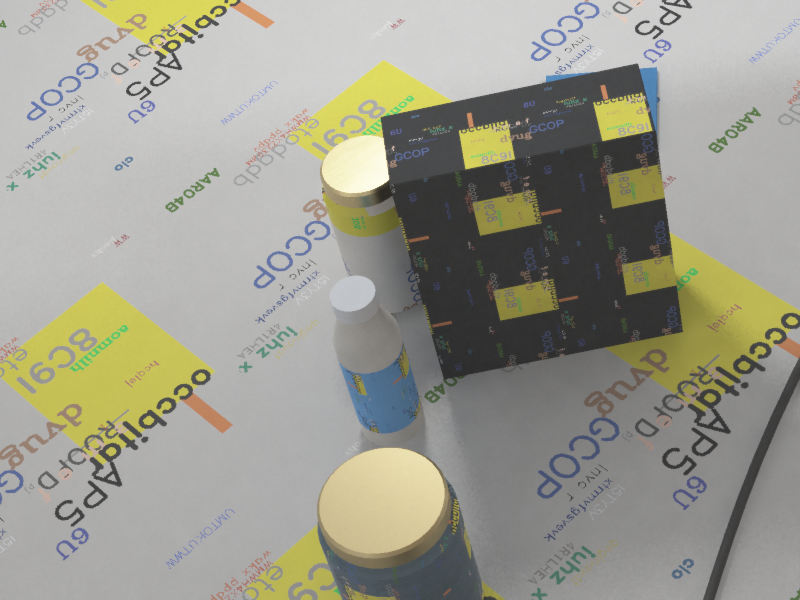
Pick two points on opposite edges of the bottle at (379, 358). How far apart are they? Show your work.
Physical span ≈ 4.3 cm
Edge pixels: (342, 370), (405, 351)
Span in pixels = sqrt((405 - 342)^2 + (370 - 351)^2) = 66 px
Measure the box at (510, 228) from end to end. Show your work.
Physical span ≈ 16.8 cm
Edge pixels: (408, 250), (664, 196)
Span in pixels = sqrt((664 - 408)^2 + (250 - 196)^2) = 262 px
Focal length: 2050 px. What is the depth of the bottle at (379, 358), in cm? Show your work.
Distance from the camera = focal length * physical span / span in pixels = 2050 * 4.3 / 66 = 133.6 cm
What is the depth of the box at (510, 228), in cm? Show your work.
Distance from the camera = focal length * physical span / span in pixels = 2050 * 16.8 / 262 = 131.5 cm
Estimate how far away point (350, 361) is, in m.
1.334
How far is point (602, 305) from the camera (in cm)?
138.6
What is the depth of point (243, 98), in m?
1.656
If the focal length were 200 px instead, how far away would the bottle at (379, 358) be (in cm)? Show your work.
Distance from the camera = focal length * physical span / span in pixels = 200 * 4.3 / 66 = 13.0 cm
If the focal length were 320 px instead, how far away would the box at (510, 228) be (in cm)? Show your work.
Distance from the camera = focal length * physical span / span in pixels = 320 * 16.8 / 262 = 20.5 cm
